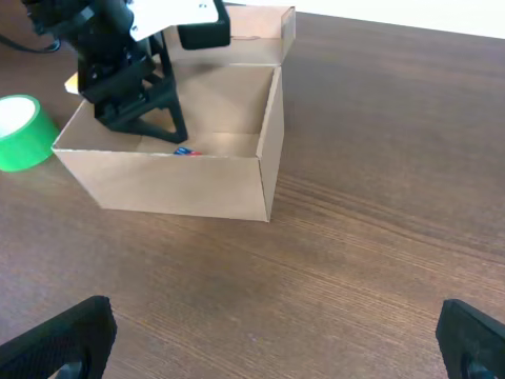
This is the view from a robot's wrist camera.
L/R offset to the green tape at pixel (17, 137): left 12 in
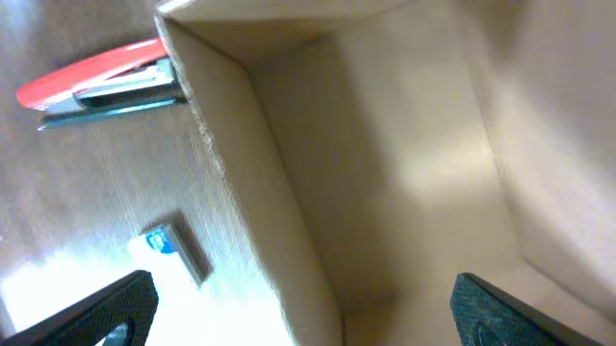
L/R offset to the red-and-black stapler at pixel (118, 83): left 5 in
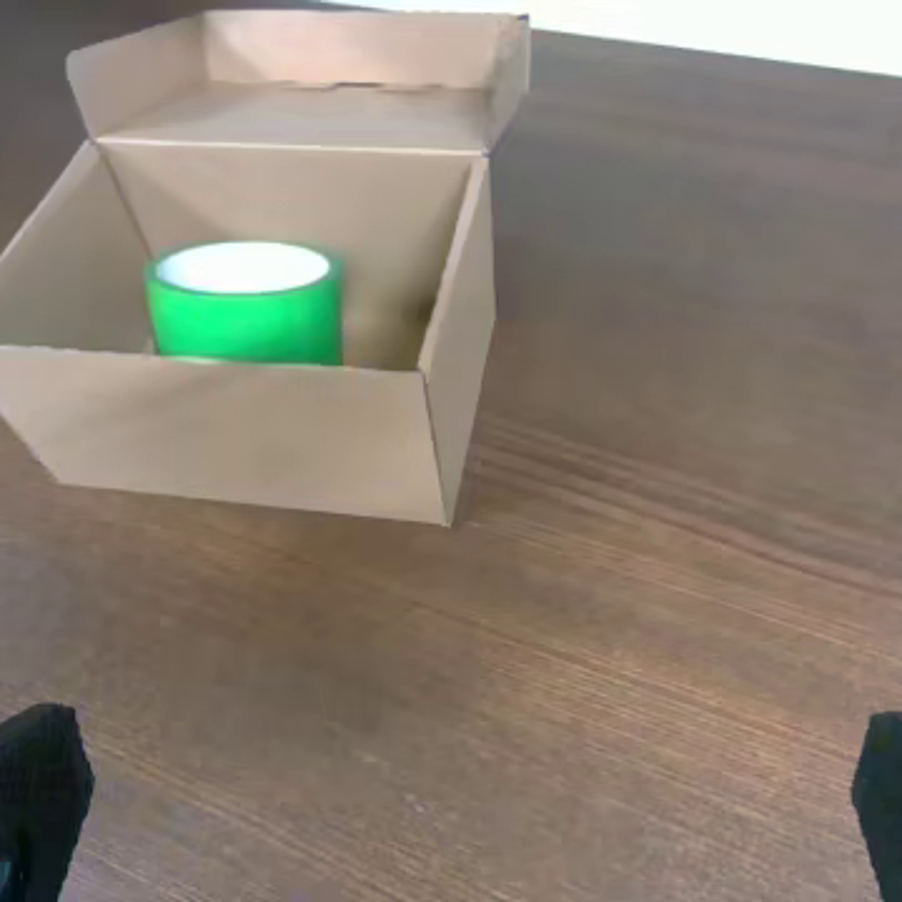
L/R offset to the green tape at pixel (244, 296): left 4 in
